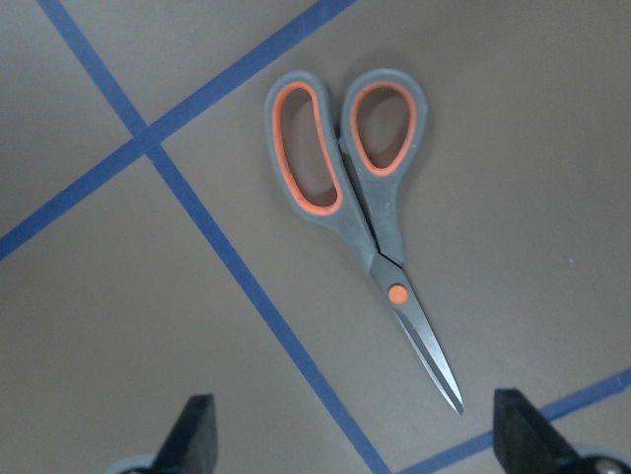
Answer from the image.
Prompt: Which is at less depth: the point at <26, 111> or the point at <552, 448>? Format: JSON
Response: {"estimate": "point at <552, 448>"}

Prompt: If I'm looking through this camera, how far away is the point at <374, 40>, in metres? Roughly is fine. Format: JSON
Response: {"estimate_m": 0.21}

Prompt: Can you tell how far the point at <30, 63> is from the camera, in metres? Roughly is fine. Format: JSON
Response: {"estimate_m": 0.23}

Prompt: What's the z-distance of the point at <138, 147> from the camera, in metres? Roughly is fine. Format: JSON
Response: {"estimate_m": 0.24}

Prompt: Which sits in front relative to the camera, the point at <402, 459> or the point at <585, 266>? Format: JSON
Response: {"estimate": "point at <585, 266>"}

